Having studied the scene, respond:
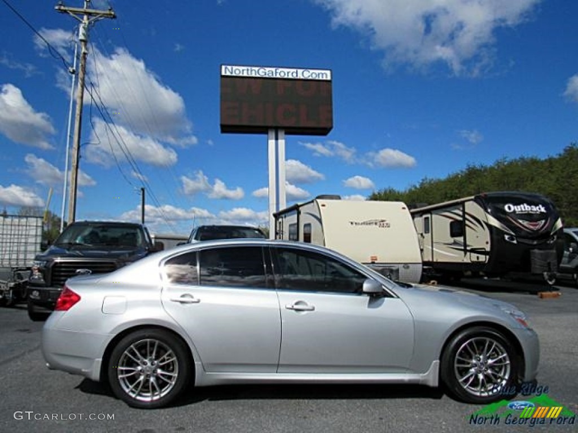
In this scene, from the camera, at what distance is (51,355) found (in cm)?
447

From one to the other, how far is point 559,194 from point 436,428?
89.1 feet

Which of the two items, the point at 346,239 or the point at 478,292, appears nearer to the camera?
the point at 346,239

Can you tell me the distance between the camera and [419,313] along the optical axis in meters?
4.53

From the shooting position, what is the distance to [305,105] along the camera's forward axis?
2481cm

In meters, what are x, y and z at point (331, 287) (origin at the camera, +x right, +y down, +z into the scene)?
(0.41, 0.69, 4.66)

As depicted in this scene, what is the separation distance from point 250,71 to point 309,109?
357 cm

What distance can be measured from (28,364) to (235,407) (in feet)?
10.2

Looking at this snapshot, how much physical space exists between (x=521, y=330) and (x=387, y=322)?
1.37m

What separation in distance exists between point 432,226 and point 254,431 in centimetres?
1467

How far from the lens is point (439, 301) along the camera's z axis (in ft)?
15.3

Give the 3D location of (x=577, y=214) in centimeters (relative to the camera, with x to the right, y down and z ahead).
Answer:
(1569, -11, 2592)

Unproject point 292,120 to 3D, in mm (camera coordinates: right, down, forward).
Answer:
(189, -4917, 24469)

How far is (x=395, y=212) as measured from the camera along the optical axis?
492 inches

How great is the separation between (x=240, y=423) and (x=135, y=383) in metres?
1.07

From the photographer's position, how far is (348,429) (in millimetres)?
3920

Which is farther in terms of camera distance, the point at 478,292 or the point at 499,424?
the point at 478,292

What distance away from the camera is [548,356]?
21.4 feet

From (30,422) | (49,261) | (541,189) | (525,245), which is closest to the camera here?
(30,422)

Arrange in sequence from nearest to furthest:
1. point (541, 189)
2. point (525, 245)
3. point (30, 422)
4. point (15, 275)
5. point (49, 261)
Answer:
1. point (30, 422)
2. point (49, 261)
3. point (15, 275)
4. point (525, 245)
5. point (541, 189)

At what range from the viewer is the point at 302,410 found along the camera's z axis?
4324 mm

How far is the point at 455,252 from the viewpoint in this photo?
626 inches

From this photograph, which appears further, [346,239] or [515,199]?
[515,199]
